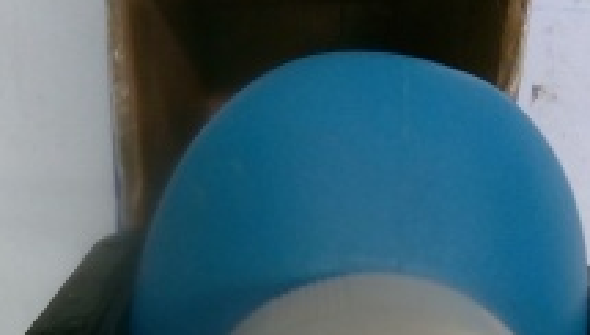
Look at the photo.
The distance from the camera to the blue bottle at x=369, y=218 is 7.3 cm.
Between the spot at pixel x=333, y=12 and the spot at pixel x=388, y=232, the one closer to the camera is the spot at pixel x=388, y=232.
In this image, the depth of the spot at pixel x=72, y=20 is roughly 31.5 cm.
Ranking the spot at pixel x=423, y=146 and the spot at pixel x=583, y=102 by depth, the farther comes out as the spot at pixel x=583, y=102.
